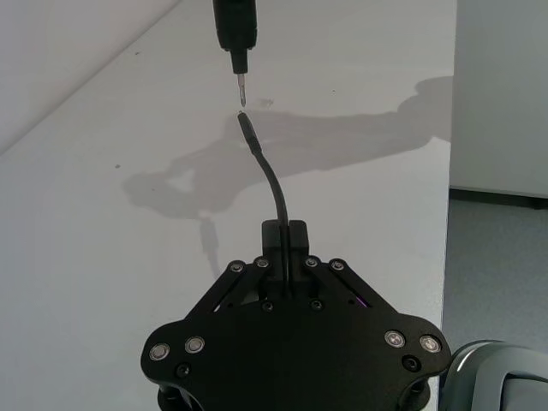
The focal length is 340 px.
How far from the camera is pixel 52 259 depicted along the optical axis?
332 mm

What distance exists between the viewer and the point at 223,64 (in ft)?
1.736

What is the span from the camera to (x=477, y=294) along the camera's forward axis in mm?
1022

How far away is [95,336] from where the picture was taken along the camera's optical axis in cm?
27.8

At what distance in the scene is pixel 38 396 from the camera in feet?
0.828

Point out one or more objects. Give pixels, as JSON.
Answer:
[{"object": "cable", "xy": [272, 180]}]

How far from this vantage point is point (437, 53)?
48.8 centimetres

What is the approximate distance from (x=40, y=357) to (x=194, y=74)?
1.361 ft

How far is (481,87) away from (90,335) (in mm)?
1104

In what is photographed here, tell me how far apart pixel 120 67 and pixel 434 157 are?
506mm

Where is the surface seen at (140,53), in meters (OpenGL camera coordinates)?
(-0.231, 0.268, -0.584)

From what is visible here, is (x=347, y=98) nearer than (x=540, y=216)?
Yes

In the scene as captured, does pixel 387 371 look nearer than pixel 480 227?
Yes

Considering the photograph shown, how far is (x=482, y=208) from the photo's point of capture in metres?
1.224

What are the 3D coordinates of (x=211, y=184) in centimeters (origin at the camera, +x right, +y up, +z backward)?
(-6.7, 2.5, -37.0)

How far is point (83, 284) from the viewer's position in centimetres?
31.0

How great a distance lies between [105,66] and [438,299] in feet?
1.983

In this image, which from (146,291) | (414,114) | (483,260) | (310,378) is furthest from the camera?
(483,260)
